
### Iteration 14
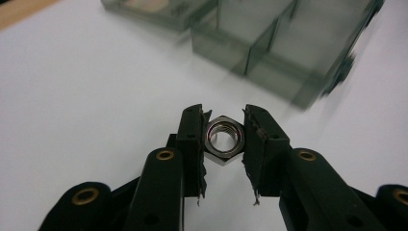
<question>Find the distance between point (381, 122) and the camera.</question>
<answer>0.177 meters</answer>
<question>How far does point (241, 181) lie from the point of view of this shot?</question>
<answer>0.152 meters</answer>
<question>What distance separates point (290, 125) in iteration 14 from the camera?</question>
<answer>0.175 meters</answer>
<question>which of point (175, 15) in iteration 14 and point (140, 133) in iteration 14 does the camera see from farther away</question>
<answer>Point (175, 15) in iteration 14</answer>

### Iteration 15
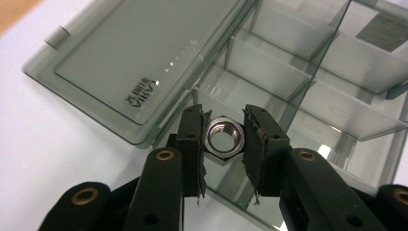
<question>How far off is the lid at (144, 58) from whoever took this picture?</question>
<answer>0.189 meters</answer>
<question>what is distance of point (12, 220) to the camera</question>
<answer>0.146 meters</answer>
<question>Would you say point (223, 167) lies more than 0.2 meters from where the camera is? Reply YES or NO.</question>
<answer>NO</answer>

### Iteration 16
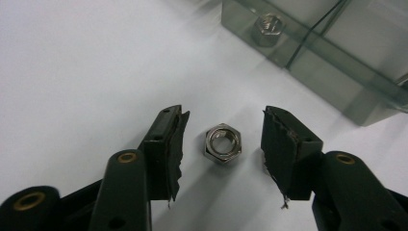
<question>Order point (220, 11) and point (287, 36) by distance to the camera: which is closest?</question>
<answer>Point (287, 36)</answer>

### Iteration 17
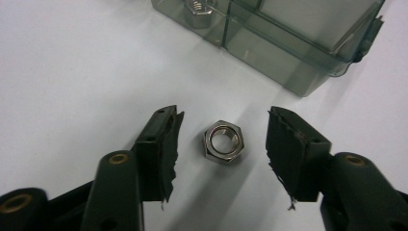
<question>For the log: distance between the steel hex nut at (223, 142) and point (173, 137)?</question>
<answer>0.040 meters</answer>
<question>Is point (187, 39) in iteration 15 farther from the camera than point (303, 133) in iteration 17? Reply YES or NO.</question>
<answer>YES</answer>
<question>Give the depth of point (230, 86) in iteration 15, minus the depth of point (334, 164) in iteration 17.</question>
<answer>0.119 meters</answer>
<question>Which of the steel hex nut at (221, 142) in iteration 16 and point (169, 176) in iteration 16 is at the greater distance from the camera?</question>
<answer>The steel hex nut at (221, 142) in iteration 16</answer>
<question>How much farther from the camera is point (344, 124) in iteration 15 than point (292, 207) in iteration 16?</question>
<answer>0.044 meters</answer>
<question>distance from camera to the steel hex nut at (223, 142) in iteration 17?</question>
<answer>0.121 meters</answer>
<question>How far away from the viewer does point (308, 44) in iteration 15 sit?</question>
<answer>0.178 meters</answer>
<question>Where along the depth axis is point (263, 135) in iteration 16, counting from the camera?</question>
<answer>0.110 meters</answer>
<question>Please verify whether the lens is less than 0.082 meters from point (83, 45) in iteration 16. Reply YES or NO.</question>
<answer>NO</answer>
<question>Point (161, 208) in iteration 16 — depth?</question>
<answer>0.118 meters</answer>
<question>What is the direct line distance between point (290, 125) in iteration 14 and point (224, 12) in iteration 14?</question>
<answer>0.131 meters</answer>
